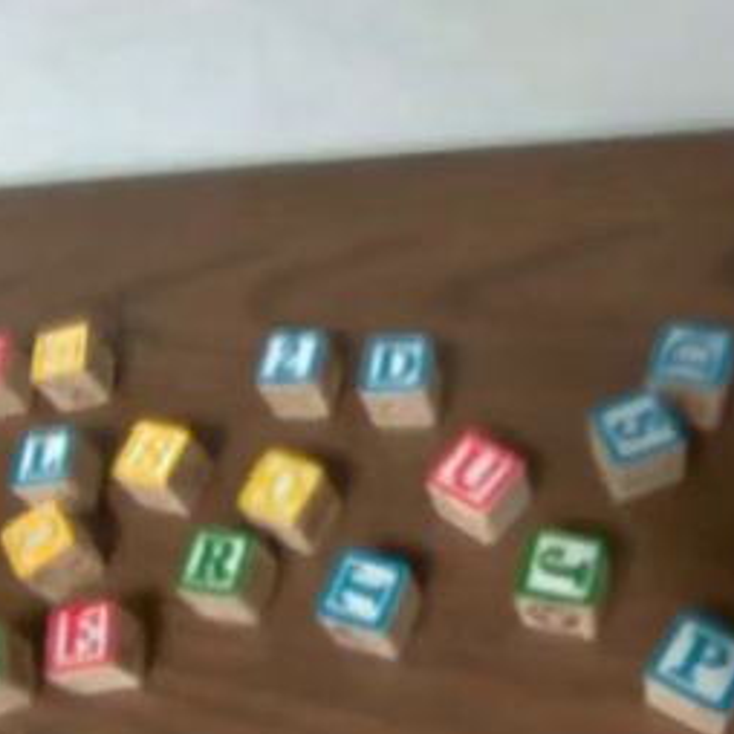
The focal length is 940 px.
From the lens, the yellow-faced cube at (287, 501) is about 40.2 centimeters away.
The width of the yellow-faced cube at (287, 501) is 4.2 centimeters.
